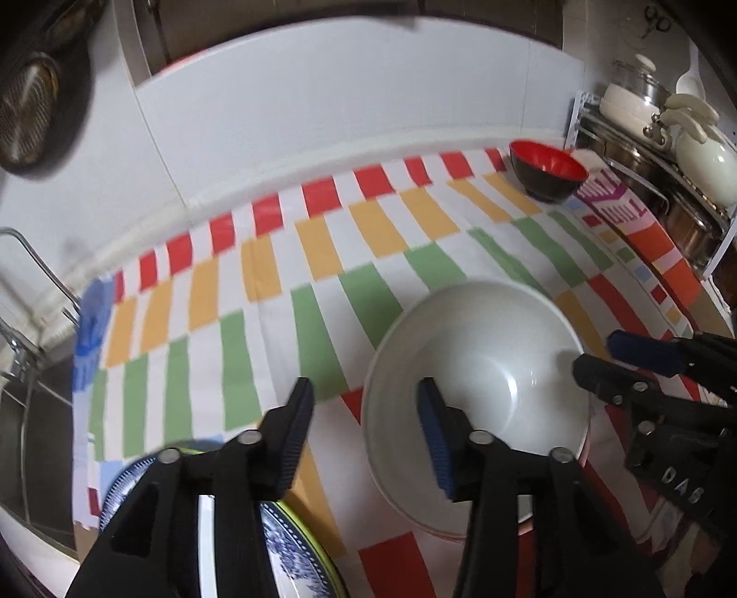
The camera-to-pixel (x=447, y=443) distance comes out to 76mm.
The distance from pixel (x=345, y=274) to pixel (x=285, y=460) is 213mm.
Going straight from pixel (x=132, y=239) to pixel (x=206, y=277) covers 188mm.
